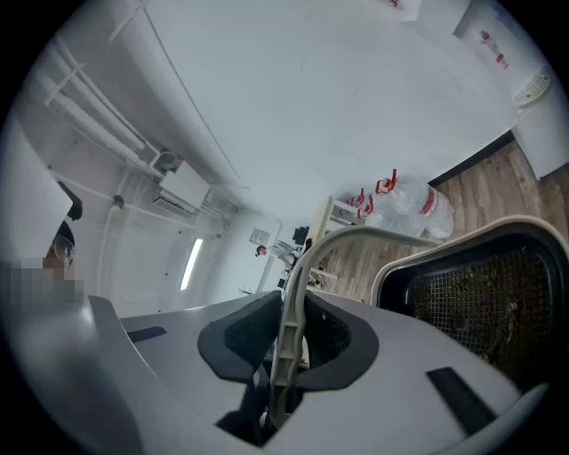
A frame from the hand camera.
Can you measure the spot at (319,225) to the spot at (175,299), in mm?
3749 mm

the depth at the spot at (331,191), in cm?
134.6 cm

